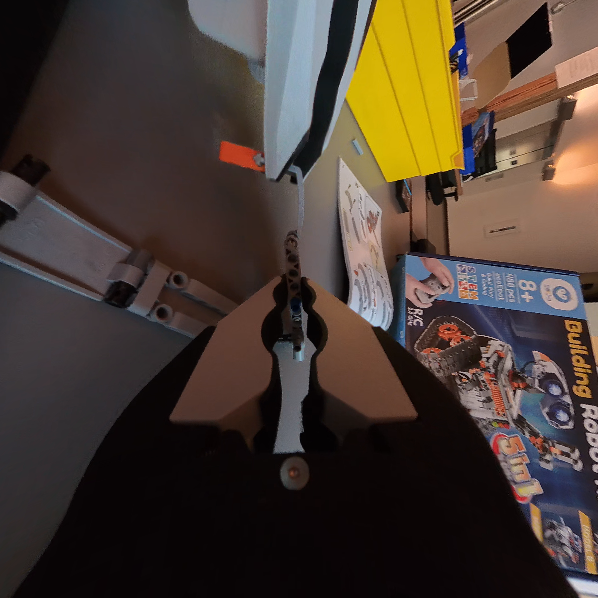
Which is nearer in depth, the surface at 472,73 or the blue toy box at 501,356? the blue toy box at 501,356
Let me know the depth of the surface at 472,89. ~1.904 metres
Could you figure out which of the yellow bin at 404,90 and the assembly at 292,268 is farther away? the yellow bin
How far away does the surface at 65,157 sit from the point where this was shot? ~0.088 metres
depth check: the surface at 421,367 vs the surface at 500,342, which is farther the surface at 500,342
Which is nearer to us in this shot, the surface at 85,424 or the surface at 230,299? the surface at 85,424
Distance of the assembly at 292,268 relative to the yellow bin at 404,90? ~0.271 metres
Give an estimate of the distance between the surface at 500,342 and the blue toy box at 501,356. ~0.016 metres
